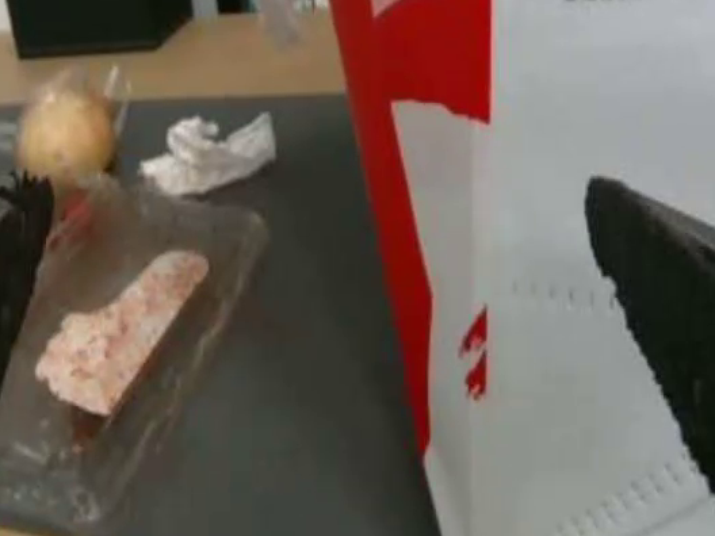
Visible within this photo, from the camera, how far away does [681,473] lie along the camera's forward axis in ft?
0.632

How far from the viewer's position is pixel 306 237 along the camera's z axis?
0.419 m

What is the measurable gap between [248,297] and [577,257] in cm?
23.0

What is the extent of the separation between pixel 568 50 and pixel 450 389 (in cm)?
8.6

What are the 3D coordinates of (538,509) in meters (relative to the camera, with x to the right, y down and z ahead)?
(0.053, 0.054, 0.210)

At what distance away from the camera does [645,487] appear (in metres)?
0.197

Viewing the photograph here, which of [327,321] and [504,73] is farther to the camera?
[327,321]

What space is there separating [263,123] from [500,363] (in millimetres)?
343

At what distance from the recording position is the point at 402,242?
224 mm

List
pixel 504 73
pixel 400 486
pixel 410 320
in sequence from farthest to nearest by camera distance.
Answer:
pixel 400 486 > pixel 410 320 > pixel 504 73

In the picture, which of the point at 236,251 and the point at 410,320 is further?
the point at 236,251

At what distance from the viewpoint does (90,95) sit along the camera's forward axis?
1.644 feet

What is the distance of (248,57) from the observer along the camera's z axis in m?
0.712

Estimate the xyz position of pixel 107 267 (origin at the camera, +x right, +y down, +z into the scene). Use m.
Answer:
(-0.155, 0.000, 0.394)

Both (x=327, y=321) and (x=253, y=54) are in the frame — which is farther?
(x=253, y=54)

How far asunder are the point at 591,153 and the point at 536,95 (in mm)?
18

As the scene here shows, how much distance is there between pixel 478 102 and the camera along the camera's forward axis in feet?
0.588

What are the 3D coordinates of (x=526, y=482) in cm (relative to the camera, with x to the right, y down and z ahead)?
(5.0, 4.8, 20.8)

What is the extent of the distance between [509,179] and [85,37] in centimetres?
71.9

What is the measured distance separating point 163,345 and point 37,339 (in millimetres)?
75

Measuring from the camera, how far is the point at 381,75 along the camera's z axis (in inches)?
8.17

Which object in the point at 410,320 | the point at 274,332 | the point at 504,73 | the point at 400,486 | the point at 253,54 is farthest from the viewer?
the point at 253,54

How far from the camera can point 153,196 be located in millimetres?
443
